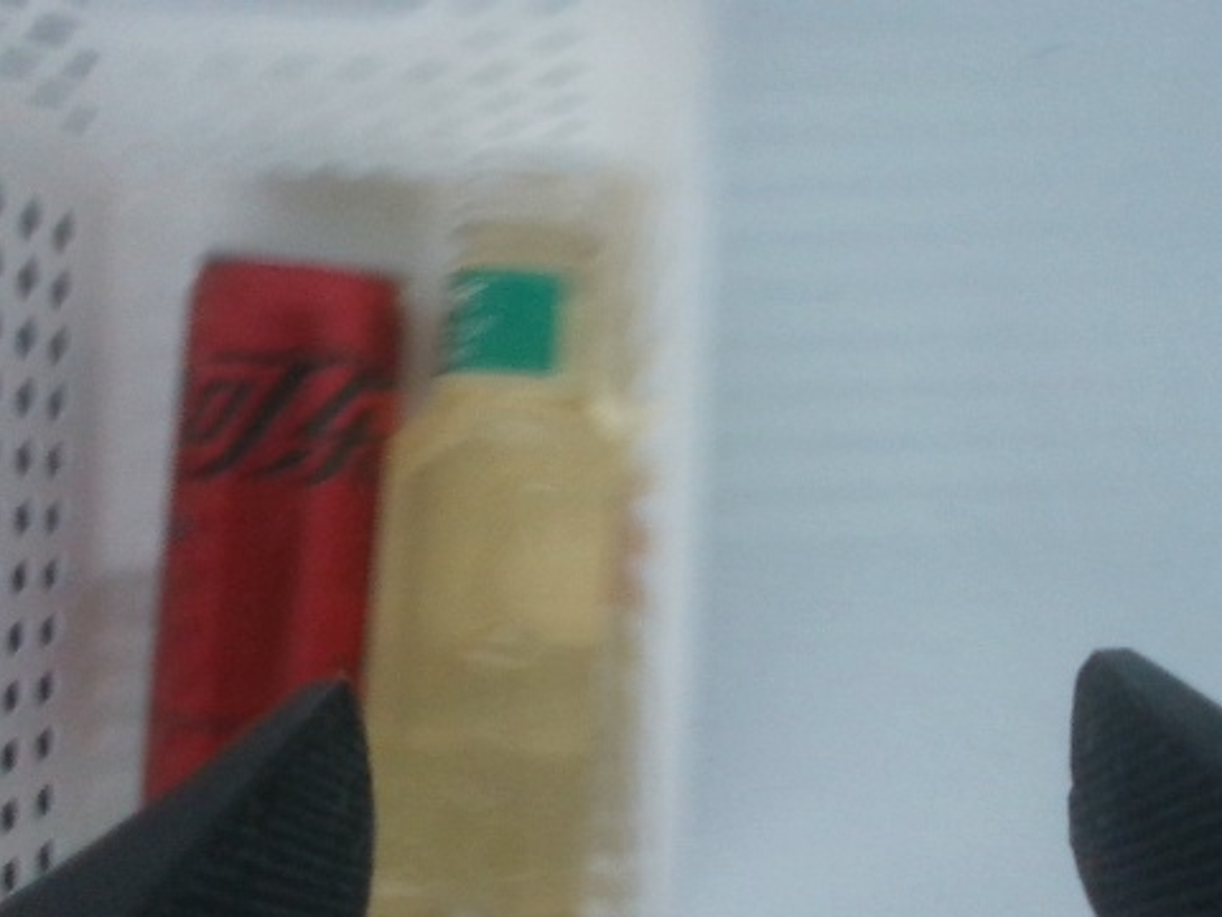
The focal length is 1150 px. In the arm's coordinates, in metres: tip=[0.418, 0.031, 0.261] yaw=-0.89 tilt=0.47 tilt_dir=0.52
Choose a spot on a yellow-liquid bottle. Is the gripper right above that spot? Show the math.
Yellow-liquid bottle: at (510, 587)
Where the gripper would land: (653, 636)
Gap right in the image ≈ -0.039 m
Gap up in the image ≈ 0.017 m
Image right, in the arm's axes = (cos(yaw), sin(yaw)) = (cos(-0.89), sin(-0.89)) = (0.629, -0.777)
Image up, in the arm's axes = (-sin(yaw), cos(yaw)) = (0.777, 0.629)
Move = gap right * image right + gap up * image up = -0.039 * (0.629, -0.777) + 0.017 * (0.777, 0.629) = (-0.011, 0.041) m
Target = tip + move = (0.418, 0.031) + (-0.011, 0.041) = (0.407, 0.072) m
Length of the move = sqrt((-0.011)^2 + 0.041^2) = 0.042 m
Lined up (within 0.02 m)? 0.042 >= 0.02, so no
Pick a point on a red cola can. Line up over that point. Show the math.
Red cola can: at (273, 520)
Where the gripper would land: (653, 636)
Gap right in the image ≈ -0.097 m
Gap up in the image ≈ 0.036 m
Image right, in the arm's axes = (cos(yaw), sin(yaw)) = (cos(-0.89), sin(-0.89)) = (0.629, -0.777)
Image up, in the arm's axes = (-sin(yaw), cos(yaw)) = (0.777, 0.629)
Move = gap right * image right + gap up * image up = -0.097 * (0.629, -0.777) + 0.036 * (0.777, 0.629) = (-0.033, 0.098) m
Target = tip + move = (0.418, 0.031) + (-0.033, 0.098) = (0.385, 0.129) m
Length of the move = sqrt((-0.033)^2 + 0.098^2) = 0.103 m
Lined up already (within 0.02 m)? 0.103 >= 0.02, so no
